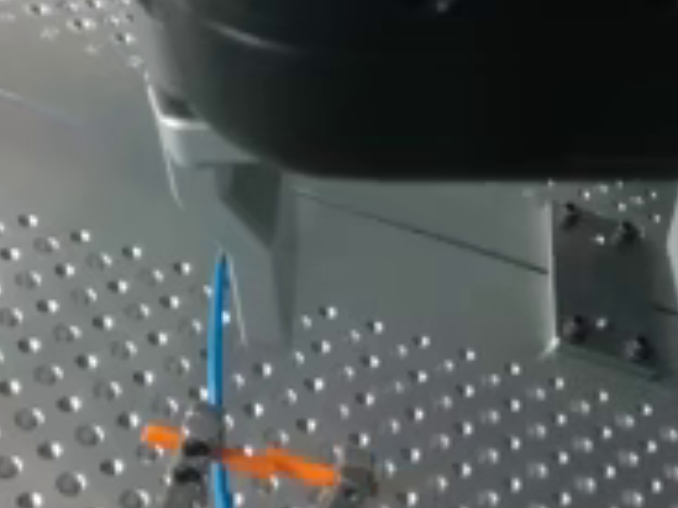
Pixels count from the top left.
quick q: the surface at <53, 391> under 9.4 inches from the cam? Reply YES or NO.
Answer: NO
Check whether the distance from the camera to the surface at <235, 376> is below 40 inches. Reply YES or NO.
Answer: YES
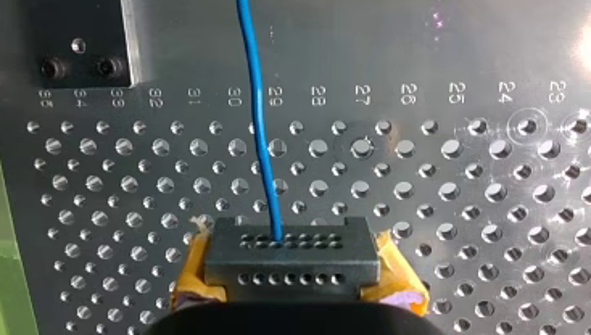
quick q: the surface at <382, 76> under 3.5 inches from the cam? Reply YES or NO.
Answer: NO
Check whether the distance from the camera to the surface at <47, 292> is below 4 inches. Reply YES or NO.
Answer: NO
